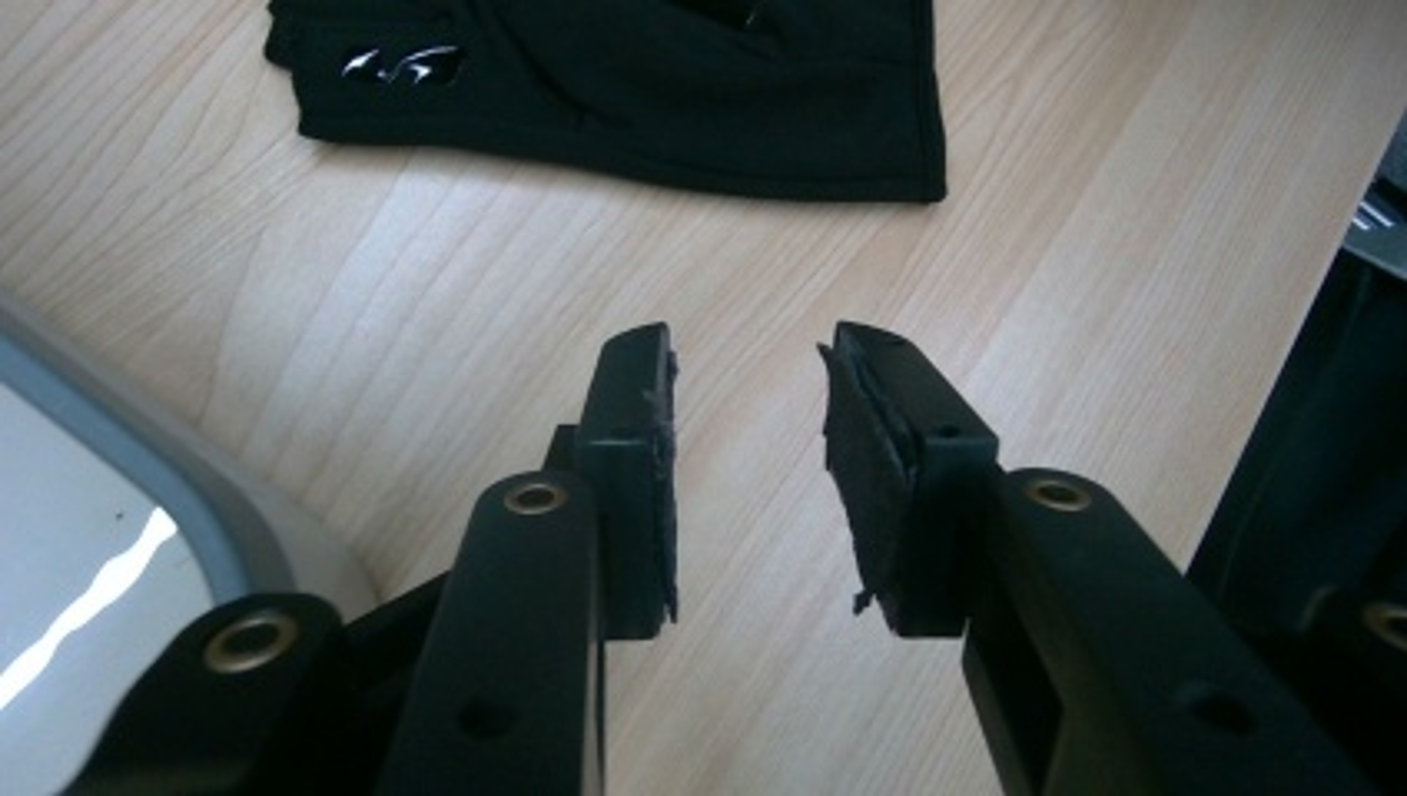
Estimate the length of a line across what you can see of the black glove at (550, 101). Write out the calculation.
Physical span ≈ 17.6 cm
Opposite edges: (300, 101), (937, 101)
Span in the image = 937 - 300 = 637 px
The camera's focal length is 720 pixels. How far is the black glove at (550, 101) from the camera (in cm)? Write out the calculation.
Depth = focal length * physical span / span in the image = 720 * 17.6 / 637 = 19.9 cm
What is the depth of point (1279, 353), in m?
0.22
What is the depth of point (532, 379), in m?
0.19
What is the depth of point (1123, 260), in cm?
22.2
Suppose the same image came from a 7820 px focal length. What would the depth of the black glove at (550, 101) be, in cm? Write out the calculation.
Depth = focal length * physical span / span in the image = 7820 * 17.6 / 637 = 216.1 cm
